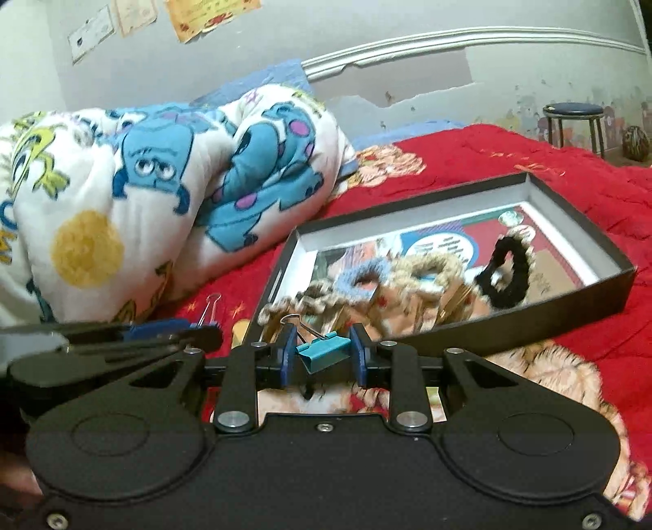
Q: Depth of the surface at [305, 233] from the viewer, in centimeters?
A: 40.0cm
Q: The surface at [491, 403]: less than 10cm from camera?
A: yes
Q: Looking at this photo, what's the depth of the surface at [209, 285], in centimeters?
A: 42.6cm
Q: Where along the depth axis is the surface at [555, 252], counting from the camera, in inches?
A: 9.0in
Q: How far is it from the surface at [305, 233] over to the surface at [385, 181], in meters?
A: 0.220m
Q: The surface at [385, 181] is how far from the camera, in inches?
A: 21.1in
